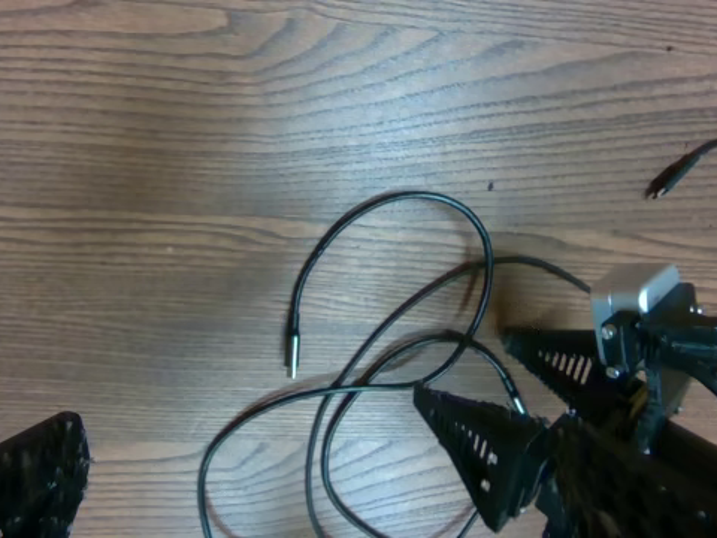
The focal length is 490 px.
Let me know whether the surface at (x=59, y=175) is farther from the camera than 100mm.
yes
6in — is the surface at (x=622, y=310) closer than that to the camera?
no
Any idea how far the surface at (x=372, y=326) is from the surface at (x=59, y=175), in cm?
22.4cm or so.
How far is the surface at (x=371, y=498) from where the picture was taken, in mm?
That's 371mm.
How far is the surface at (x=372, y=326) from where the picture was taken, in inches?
About 13.4in.
